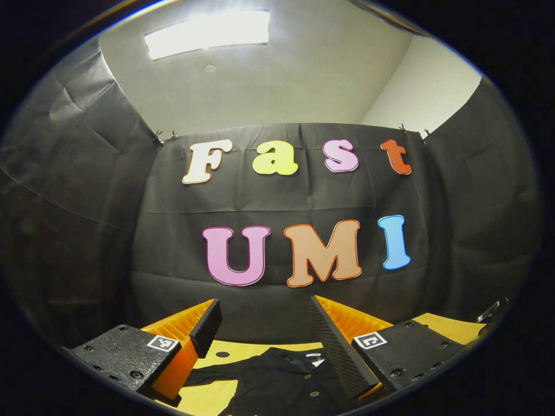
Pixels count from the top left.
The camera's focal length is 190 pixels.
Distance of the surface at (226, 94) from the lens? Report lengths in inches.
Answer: Estimated at 61.5 inches.
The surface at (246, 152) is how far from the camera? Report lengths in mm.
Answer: It's about 922 millimetres away.
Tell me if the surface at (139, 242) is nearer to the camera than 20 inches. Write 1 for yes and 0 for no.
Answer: 0
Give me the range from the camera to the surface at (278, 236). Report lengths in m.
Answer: Maybe 0.756 metres.
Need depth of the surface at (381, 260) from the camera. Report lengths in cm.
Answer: Approximately 69.1 centimetres.
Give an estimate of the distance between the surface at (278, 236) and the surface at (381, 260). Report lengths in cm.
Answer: Approximately 48.4 centimetres.
